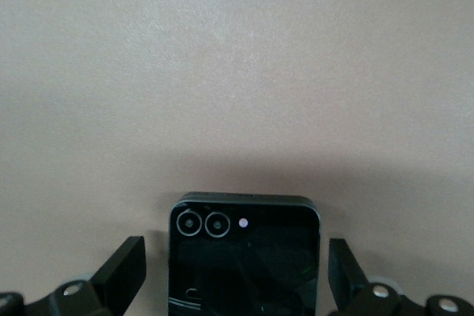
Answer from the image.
<question>What's the horizontal offset of the phone from the tool tip in this view?</question>
<answer>0.4 cm right</answer>
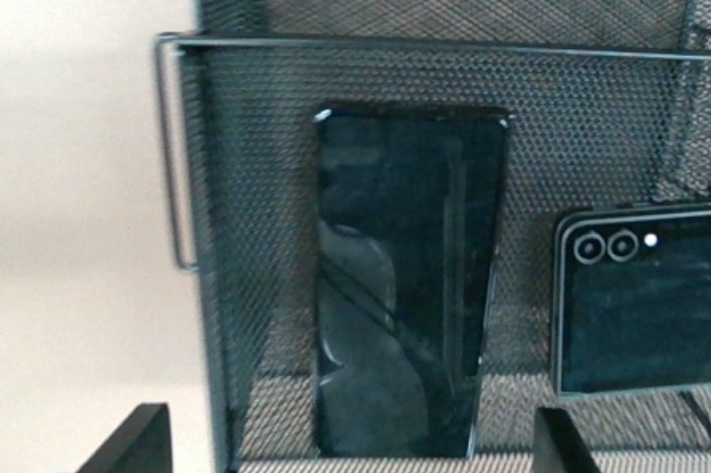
<question>What's the horizontal offset of the phone near 641,292 from the tool tip in this view?</question>
<answer>10.9 cm right</answer>
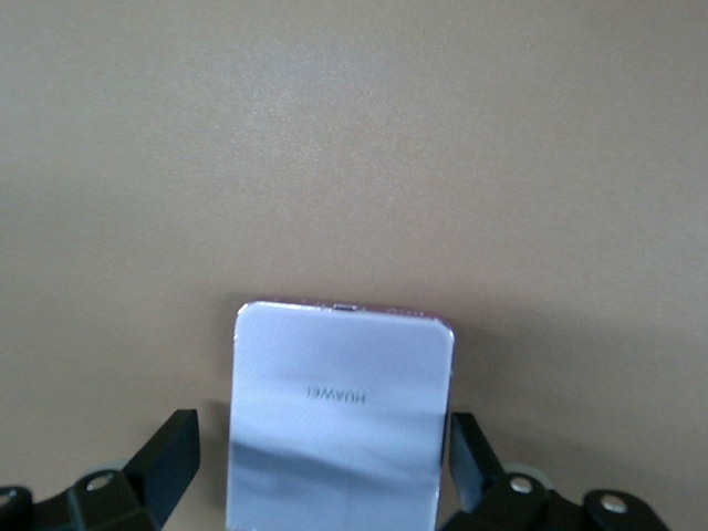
<question>What's the horizontal offset of the phone from the tool tip in this view?</question>
<answer>0.6 cm right</answer>
